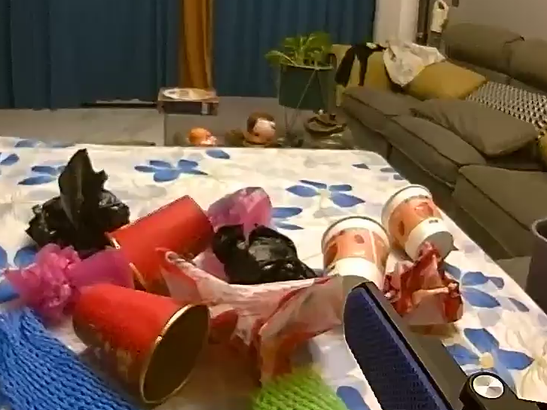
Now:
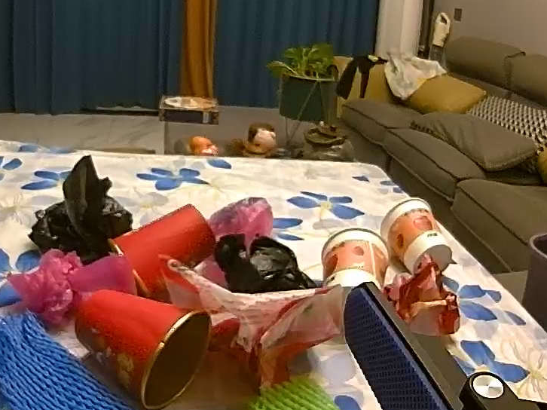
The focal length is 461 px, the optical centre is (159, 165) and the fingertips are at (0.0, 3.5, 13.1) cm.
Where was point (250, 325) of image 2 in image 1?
[249, 317]
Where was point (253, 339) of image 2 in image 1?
[252, 331]
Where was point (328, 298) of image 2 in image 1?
[328, 288]
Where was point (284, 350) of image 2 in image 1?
[284, 341]
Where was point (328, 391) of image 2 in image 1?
[330, 383]
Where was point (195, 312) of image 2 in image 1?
[193, 304]
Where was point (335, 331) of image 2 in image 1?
[336, 322]
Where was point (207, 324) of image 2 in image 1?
[206, 316]
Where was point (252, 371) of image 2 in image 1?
[253, 364]
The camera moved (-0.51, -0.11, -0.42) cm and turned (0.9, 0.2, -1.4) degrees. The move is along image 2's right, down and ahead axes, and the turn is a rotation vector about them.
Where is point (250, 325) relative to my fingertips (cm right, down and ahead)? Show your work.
Match in image 1: (249, 317)
Lens distortion: small
With the camera's turn undone = (249, 317) rotated by (-0.9, -0.2, 1.4) degrees = (244, 327)
Shift in x = 244 - 250 = -6 px, too small to triangulate
Depth by eye: about 28.2 cm
Right of the camera: about 5.9 cm
Down from the camera: about 10.4 cm
Offset = (right, down, depth) - fingertips = (5.9, 10.4, 28.2) - (0.0, 3.5, 13.1) = (5.9, 6.9, 15.1) cm
Between the fingers? no
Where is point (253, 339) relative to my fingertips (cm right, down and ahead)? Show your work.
Match in image 1: (252, 331)
Lens distortion: too large to triangulate
Depth by eye: about 28.1 cm
Right of the camera: about 6.1 cm
Down from the camera: about 11.4 cm
Offset = (right, down, depth) - fingertips = (6.1, 11.4, 28.1) - (0.0, 3.5, 13.1) = (6.1, 7.9, 15.0) cm
Between the fingers? no
